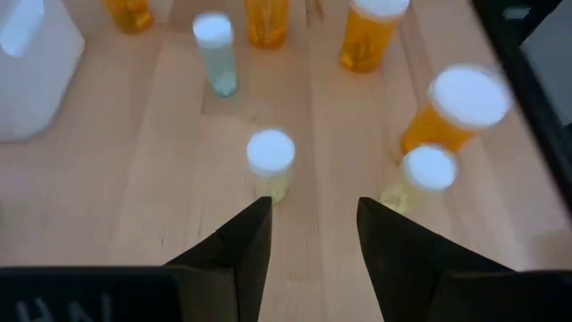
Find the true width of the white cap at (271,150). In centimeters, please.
~2.6 cm
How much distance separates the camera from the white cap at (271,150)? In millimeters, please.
~159 mm
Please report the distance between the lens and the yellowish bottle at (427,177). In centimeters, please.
~15.8 cm
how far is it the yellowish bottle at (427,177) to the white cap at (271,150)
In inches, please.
~3.4 in
